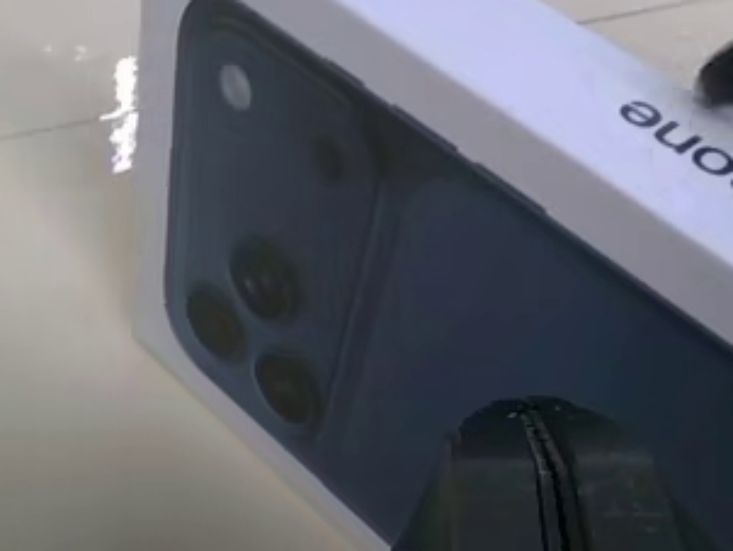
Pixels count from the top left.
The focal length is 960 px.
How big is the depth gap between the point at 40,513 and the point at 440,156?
Roughly 39mm
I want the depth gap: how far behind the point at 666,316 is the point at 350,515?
Roughly 58mm
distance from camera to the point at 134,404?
Roughly 181mm
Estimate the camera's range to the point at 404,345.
Roughly 136mm
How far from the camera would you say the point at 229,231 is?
Roughly 159mm
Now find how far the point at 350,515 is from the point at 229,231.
Roughly 53mm
